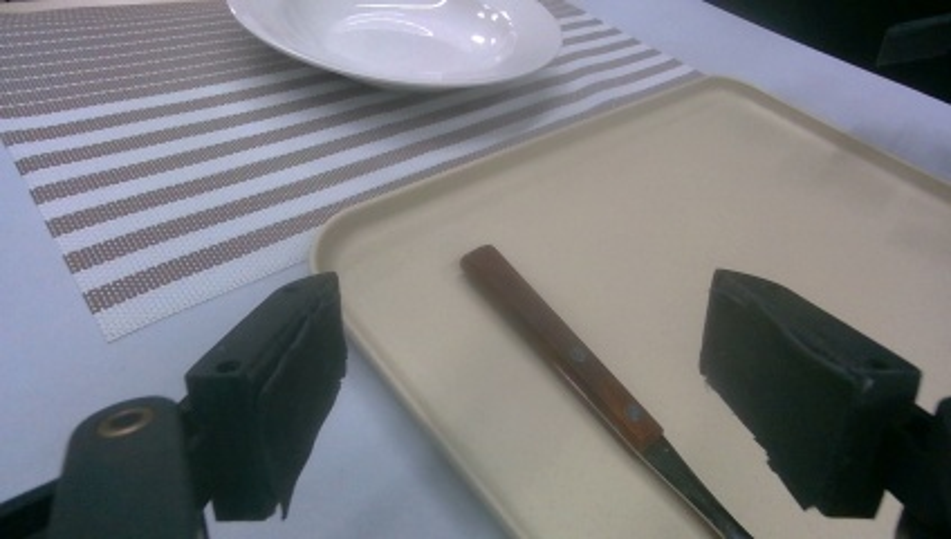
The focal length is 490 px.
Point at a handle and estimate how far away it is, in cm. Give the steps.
Pixel: (561, 346)
Edges: (471, 251), (651, 443)
Size in pixels = √((651 − 471)² + (443 − 251)²) = 263 px
Physical size ≈ 10.1 cm
Distance = focal length × physical size ÷ size in pixels = 490 × 10.1 ÷ 263 = 18.8 cm
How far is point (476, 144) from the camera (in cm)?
28.2
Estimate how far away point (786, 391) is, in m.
0.07
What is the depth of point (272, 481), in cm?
6.8
